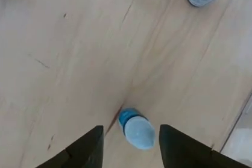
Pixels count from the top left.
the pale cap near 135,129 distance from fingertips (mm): 4
